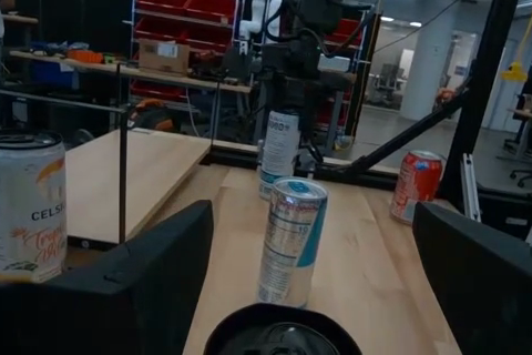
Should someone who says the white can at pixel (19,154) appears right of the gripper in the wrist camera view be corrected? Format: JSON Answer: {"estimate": "yes"}
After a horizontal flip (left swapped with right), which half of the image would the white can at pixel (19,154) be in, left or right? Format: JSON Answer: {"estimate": "right"}
